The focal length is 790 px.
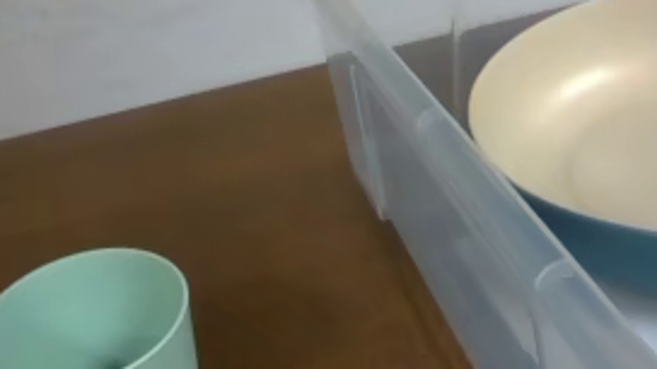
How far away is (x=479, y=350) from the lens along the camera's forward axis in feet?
1.070

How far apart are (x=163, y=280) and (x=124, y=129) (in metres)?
0.323

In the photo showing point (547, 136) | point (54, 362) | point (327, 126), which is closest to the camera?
point (54, 362)

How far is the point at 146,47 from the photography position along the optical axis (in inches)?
23.50

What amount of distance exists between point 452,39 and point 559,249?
1.009 feet

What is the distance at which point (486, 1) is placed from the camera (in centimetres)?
47.1

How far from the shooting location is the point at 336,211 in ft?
1.488

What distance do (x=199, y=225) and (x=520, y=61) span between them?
0.651ft

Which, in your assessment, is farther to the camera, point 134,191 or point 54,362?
point 134,191

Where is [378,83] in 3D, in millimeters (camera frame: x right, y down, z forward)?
(17, -37, 292)

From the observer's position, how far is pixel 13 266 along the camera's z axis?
1.474 feet

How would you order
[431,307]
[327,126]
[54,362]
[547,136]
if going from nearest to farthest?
1. [54,362]
2. [431,307]
3. [547,136]
4. [327,126]

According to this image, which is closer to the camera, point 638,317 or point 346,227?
point 638,317

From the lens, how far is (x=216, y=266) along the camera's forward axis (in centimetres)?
42.5

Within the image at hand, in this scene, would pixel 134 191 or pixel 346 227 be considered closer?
pixel 346 227

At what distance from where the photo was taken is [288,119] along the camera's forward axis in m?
0.561

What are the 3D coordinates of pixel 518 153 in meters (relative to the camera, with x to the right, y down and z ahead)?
(0.088, -0.015, 0.389)

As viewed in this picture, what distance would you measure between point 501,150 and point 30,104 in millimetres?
385

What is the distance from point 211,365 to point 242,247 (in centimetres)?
9.2

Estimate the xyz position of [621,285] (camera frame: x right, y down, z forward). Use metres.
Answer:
(0.126, 0.044, 0.364)

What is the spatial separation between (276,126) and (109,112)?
15.1 centimetres

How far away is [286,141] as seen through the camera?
533mm

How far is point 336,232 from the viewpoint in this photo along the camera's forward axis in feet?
1.435
